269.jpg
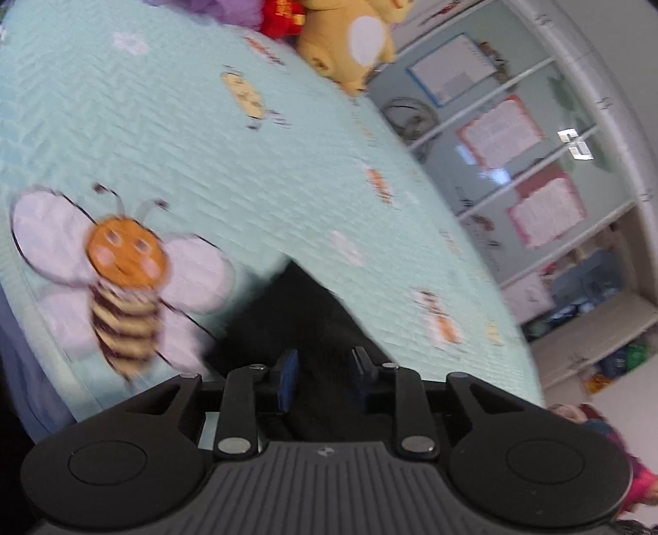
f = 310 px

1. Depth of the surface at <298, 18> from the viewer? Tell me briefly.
Approximately 0.72 metres.
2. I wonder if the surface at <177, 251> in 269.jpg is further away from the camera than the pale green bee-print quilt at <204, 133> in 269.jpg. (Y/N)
N.
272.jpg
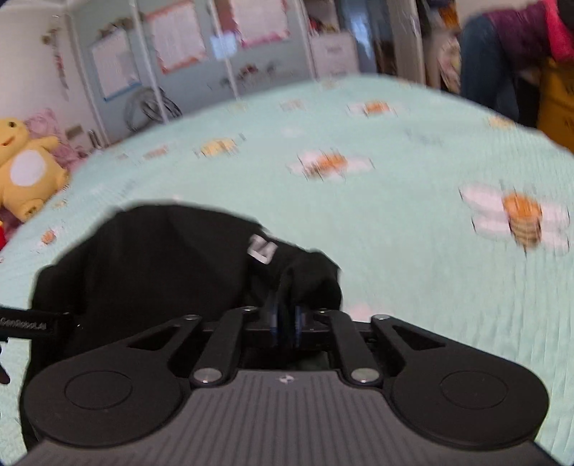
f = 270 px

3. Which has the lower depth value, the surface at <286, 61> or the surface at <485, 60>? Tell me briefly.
The closer one is the surface at <485, 60>.
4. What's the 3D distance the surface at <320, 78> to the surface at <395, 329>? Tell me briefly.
2.40 metres or so.
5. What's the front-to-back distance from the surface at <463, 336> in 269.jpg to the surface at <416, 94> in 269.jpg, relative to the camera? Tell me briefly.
Approximately 1.59 metres.
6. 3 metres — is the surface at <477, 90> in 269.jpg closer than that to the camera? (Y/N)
Y.
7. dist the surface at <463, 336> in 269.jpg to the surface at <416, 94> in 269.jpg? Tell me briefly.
Estimated: 2.25 metres.
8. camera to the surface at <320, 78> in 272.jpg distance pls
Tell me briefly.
It's about 2.03 metres away.
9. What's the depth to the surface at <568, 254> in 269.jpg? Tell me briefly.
Around 2.27 metres.
